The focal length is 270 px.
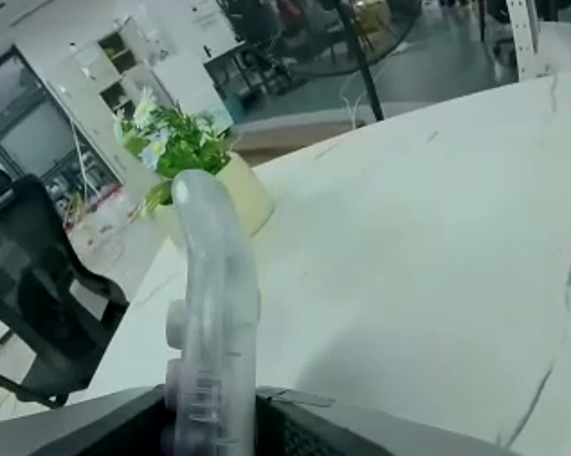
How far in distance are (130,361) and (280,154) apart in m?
2.127

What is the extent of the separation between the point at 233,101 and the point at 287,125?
89.9cm

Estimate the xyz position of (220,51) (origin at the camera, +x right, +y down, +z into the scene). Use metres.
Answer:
(-0.723, -2.296, 3.158)

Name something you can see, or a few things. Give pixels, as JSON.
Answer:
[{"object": "calculator", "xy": [209, 310]}]

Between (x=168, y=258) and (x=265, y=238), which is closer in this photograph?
(x=265, y=238)

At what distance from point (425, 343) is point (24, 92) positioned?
3782mm

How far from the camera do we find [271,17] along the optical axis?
3147 mm

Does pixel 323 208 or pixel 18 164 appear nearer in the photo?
pixel 323 208

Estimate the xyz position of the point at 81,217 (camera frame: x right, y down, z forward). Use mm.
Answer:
(-2205, -165, 2445)

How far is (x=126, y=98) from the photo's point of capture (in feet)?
7.797

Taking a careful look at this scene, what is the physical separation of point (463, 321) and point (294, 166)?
0.926 ft

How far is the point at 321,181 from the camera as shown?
0.317 metres

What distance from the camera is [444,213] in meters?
0.209

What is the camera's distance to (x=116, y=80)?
2.178m

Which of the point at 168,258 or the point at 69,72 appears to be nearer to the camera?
the point at 168,258

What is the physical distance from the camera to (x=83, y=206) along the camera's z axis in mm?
2528

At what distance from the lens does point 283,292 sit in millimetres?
210

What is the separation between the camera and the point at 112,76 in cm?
214.7
